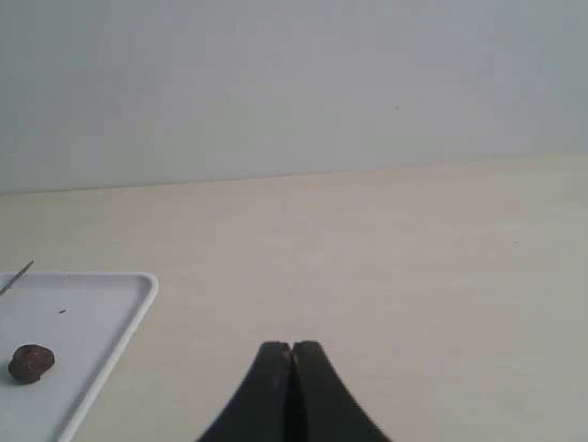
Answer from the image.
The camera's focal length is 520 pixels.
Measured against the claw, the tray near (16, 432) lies left.
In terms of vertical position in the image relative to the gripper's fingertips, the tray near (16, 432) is further down.
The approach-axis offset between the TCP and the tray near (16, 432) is 18.9 centimeters.
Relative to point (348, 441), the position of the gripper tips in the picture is higher.
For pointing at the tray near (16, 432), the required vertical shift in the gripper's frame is down.
